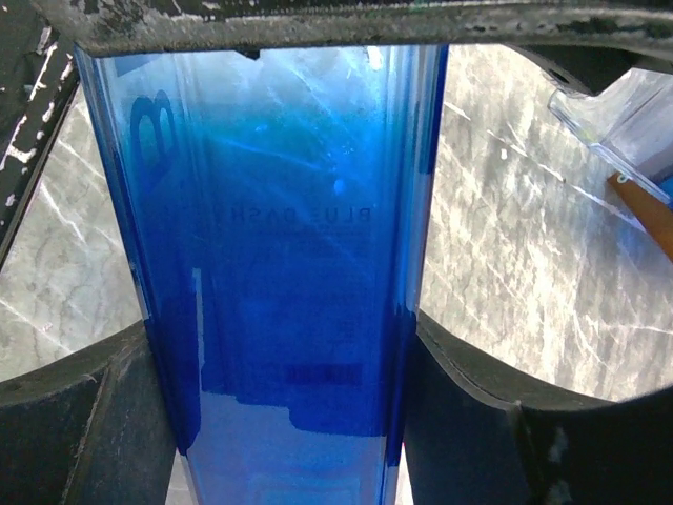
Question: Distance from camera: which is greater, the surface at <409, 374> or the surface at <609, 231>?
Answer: The surface at <609, 231>.

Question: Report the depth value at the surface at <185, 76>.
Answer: Roughly 0.067 m.

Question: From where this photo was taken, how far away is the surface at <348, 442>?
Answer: Roughly 0.109 m.

